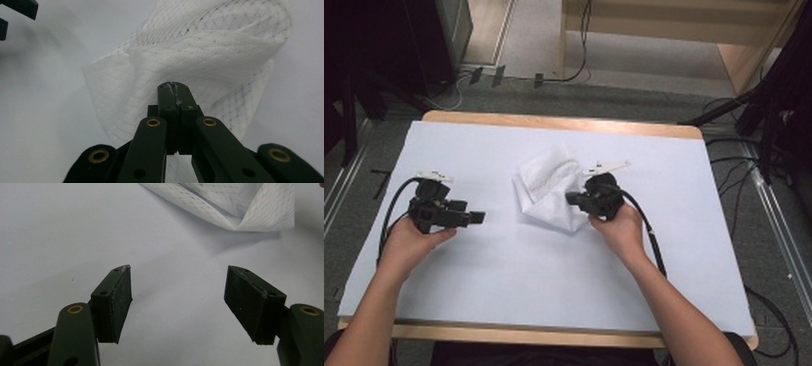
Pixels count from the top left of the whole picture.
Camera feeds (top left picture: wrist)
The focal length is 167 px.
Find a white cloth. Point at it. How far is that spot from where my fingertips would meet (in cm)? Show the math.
Where the fingertips would meet: at (174, 101), depth ~ 11.2 cm
White cloth: at (206, 57), depth ~ 13.3 cm
Forward = object depth - fingertip depth = 13.3 - 11.2 = 2.1 cm
Right of the fingertips ~ 2.7 cm
Down from the fingertips ~ -3.4 cm
Straight-line distance = sqrt(forward**2 + right**2 + down**2) = sqrt(2.1**2 + 2.7**2 + (-3.4)**2) = 4.8 cm
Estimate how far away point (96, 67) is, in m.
0.196
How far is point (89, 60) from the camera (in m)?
0.210
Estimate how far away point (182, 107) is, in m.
0.079
